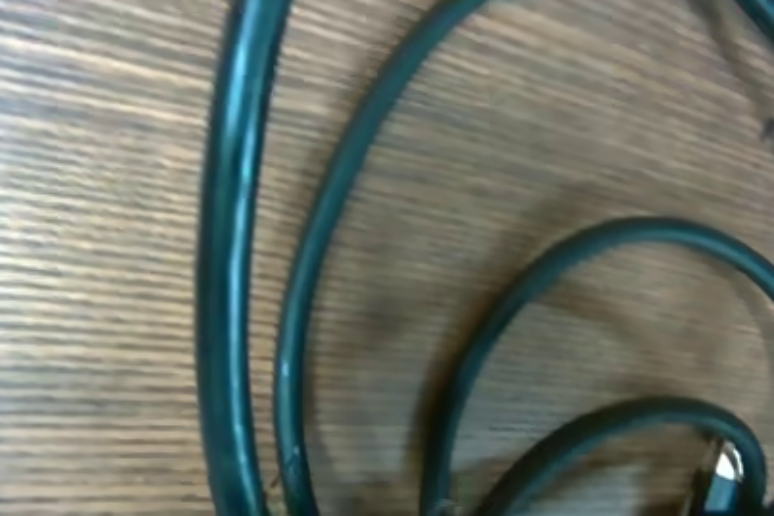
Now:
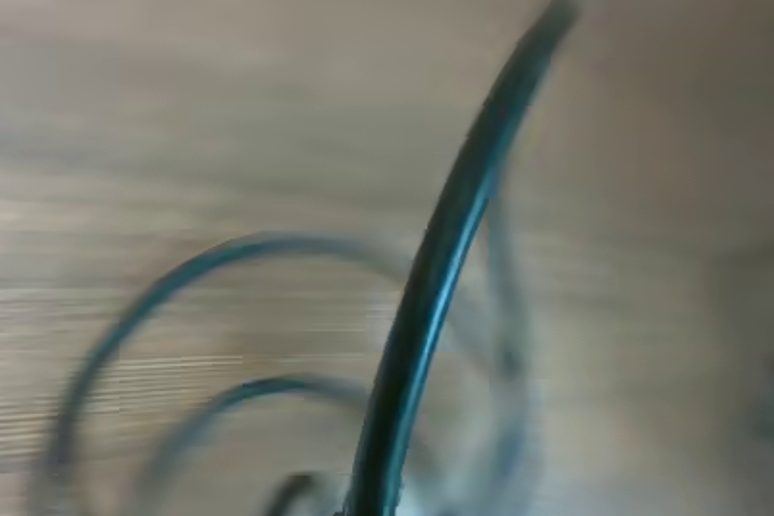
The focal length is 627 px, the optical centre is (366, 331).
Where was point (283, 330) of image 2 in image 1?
[658, 267]
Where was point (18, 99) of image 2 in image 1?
out of view
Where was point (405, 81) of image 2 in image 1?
out of view
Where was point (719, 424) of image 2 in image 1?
out of view
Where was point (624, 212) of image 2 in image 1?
out of view
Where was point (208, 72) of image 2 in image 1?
out of view
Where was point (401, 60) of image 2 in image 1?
out of view
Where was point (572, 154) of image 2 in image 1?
out of view
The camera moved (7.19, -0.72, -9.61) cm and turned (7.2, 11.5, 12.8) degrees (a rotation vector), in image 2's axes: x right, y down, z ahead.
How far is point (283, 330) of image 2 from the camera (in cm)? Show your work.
In image 1: (658, 267)
Lens distortion: small
Without the rotation = (658, 267) rotated by (-7.2, -11.5, -12.8) degrees = (504, 302)
Shift in x = 504 - 283 = 221 px
Pixels from centre = 504 - 366 = 138 px
Depth = (focal length × move right - pixels from centre × move ahead) / shift = (627 × 7.19 - 138 × (-9.61)) / 221 = (4508.13 - (-1326.18)) / 221 = 5834.31 / 221 = 26.4 cm
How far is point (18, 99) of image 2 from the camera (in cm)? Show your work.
In image 1: out of view, so can't triangulate
Depth ≈ 20.9 cm
